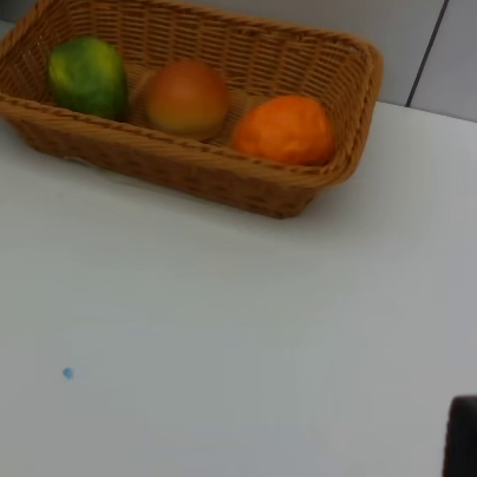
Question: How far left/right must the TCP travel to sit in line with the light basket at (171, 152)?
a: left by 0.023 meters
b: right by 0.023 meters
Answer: b

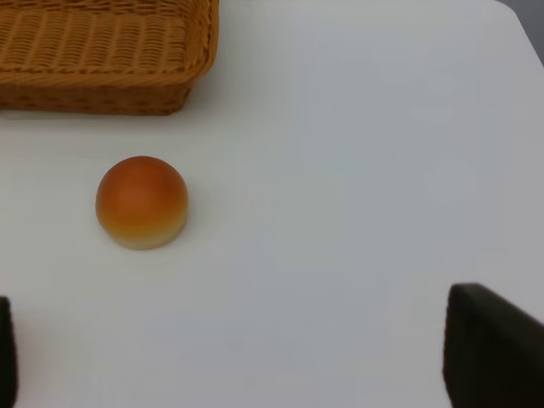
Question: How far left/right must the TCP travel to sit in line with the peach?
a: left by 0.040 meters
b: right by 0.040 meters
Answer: a

